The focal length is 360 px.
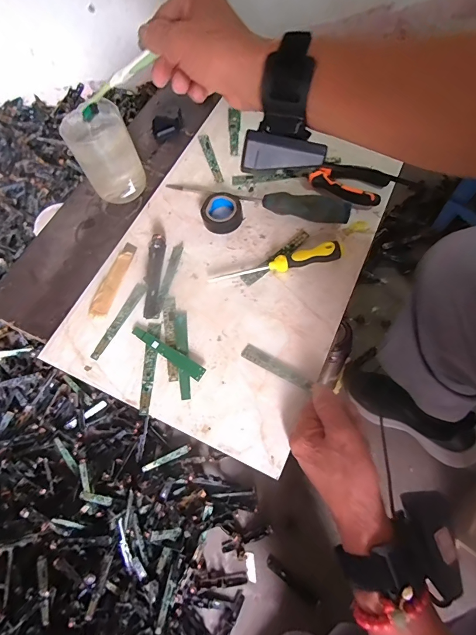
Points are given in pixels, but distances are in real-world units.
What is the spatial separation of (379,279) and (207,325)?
628 millimetres

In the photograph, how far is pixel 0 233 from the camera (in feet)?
3.422

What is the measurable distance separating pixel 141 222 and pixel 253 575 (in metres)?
0.653

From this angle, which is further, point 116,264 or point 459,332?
point 116,264

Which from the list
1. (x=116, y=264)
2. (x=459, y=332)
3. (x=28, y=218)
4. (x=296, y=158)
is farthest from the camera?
(x=28, y=218)

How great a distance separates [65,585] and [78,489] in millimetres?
153

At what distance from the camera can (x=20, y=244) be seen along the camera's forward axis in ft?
3.243

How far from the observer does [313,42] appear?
0.264m

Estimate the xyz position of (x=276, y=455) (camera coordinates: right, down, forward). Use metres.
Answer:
(0.037, 0.130, 0.340)

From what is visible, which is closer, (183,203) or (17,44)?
(183,203)

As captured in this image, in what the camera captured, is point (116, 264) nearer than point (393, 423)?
Yes

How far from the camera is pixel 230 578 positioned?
670mm

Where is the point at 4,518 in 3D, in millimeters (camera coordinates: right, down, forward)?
(-439, 380, 680)

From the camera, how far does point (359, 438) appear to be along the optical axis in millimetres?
297

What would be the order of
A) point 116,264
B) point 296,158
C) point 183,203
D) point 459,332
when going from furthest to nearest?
point 183,203 → point 116,264 → point 459,332 → point 296,158

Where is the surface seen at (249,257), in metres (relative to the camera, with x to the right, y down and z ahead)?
(0.015, -0.073, 0.437)

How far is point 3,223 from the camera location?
1.046m

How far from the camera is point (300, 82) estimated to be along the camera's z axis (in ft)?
0.873

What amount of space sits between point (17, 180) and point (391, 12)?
3.962ft

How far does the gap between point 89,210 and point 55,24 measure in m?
0.906

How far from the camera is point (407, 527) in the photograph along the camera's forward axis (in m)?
0.290

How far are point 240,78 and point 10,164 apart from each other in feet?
3.563

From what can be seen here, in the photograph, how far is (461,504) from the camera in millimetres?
657
